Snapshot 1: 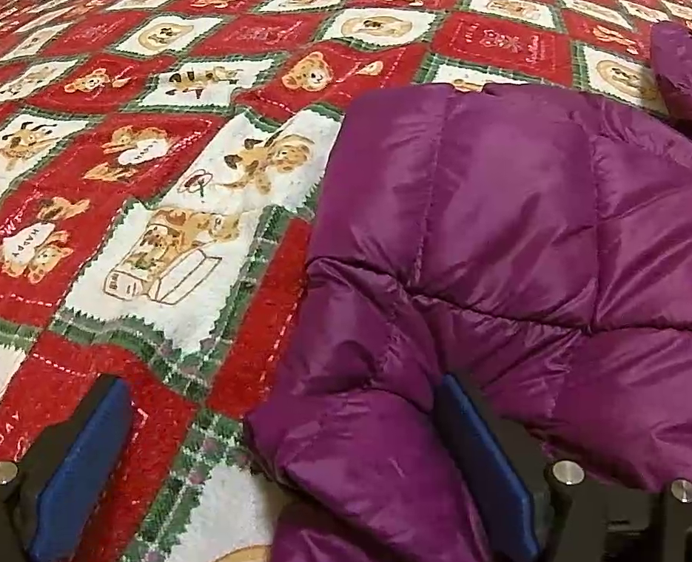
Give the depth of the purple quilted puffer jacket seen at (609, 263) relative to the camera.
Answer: Around 126 mm.
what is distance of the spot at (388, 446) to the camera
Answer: About 92 mm from the camera.
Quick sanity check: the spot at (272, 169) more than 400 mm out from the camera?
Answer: no
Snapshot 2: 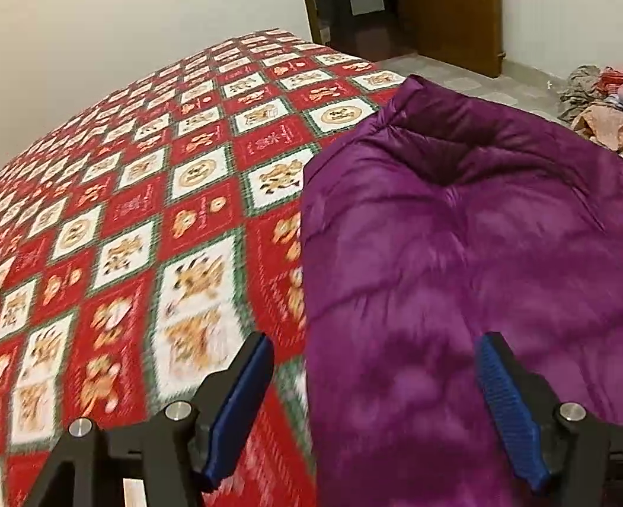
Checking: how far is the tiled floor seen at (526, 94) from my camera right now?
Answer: 1508 mm or so.
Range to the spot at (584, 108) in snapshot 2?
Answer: About 1175 mm.
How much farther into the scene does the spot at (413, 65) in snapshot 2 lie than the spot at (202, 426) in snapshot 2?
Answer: By about 2025 mm.
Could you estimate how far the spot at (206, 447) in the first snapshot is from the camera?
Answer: Around 112 mm.
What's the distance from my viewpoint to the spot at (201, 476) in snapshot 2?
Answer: That's 67 mm.
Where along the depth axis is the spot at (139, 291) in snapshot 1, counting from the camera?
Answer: Somewhere near 149 mm.
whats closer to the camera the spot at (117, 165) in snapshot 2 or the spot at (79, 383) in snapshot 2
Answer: The spot at (79, 383) in snapshot 2 is nearer.
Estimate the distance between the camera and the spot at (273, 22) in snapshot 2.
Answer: The camera is 1889 mm from the spot at (273, 22) in snapshot 2.
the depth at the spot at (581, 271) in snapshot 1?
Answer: Depth: 124 mm.
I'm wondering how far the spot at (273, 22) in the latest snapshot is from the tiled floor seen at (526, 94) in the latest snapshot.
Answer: About 1496 mm, straight-line.
